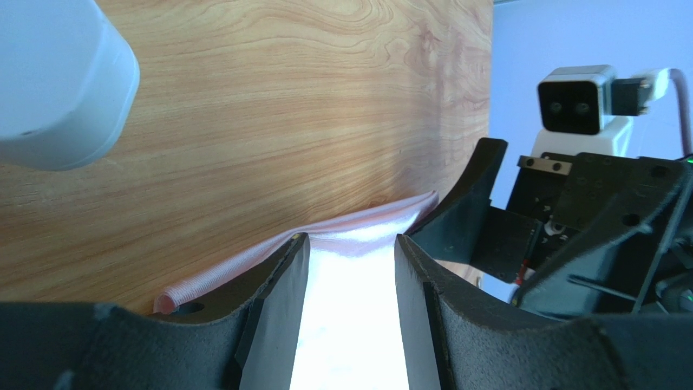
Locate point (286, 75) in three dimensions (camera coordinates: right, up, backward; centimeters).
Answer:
(-2.6, 4.9, -14.0)

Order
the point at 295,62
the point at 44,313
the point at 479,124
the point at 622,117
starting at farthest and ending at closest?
the point at 479,124 → the point at 622,117 → the point at 295,62 → the point at 44,313

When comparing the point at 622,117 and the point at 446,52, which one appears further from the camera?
the point at 446,52

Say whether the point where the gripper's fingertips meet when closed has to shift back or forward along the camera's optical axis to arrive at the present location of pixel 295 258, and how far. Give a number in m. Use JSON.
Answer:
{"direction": "back", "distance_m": 0.034}

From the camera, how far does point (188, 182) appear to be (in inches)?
4.10

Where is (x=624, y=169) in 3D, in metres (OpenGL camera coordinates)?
(0.162, 0.017, -0.206)

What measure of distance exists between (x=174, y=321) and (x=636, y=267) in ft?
0.737

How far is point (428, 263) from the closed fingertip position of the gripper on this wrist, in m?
0.046

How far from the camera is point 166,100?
96mm

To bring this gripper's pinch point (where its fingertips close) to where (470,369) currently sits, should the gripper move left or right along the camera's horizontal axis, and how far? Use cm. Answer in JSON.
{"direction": "right", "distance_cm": 2.0}

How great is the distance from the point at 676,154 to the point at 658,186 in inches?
20.65

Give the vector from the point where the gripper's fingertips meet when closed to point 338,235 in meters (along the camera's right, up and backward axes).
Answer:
(-0.006, 0.000, -0.029)

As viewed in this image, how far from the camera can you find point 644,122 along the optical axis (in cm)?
56.8

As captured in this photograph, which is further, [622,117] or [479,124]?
[479,124]

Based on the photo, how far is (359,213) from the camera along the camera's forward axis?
0.200m

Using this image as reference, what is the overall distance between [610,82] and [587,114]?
0.022 metres

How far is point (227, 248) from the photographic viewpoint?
119 millimetres

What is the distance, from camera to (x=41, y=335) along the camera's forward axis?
31 millimetres

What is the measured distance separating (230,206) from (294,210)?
0.035 m

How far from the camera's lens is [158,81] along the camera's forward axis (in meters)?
0.094

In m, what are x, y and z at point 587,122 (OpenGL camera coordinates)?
(0.161, 0.052, -0.238)

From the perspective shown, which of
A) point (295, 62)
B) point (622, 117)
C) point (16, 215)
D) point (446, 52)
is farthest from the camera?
point (446, 52)

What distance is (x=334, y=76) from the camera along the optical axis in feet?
0.560

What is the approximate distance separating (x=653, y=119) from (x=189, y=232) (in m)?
0.718

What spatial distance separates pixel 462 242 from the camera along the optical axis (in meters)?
0.260

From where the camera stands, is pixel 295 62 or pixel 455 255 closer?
pixel 295 62

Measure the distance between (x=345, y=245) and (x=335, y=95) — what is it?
77mm
